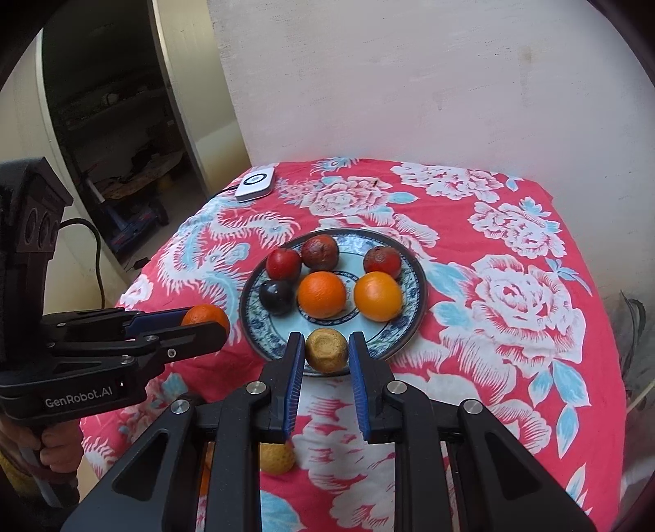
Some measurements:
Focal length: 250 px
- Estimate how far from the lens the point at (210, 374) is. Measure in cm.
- 16.9 centimeters.
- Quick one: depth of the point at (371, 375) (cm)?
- 8.8 centimeters.
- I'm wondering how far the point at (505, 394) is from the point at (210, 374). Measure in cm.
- It comes to 21.2 centimeters.
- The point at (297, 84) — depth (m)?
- The camera is 0.333 meters from the point at (297, 84).
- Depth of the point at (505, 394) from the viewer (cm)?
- Around 12.0 centimeters.
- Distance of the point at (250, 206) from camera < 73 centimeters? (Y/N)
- Y
